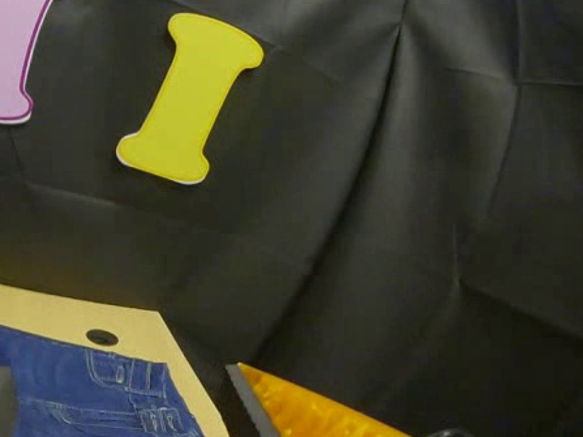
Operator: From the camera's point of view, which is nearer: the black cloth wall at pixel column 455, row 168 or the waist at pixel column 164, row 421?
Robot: The waist.
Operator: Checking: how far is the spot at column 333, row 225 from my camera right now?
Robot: 965 millimetres.
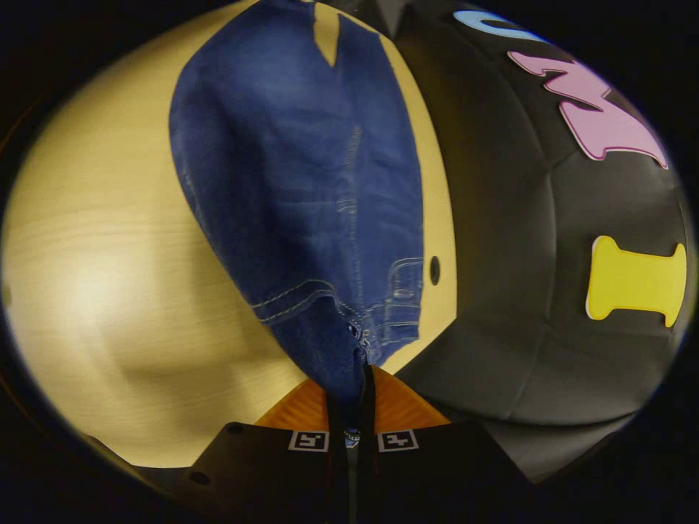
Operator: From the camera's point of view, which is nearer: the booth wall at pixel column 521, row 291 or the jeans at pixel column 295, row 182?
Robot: The jeans.
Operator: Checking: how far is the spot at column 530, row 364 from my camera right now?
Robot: 340 millimetres.
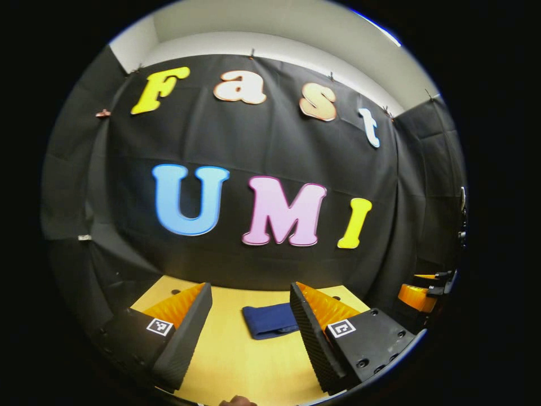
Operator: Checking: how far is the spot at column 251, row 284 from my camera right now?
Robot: 778 millimetres.
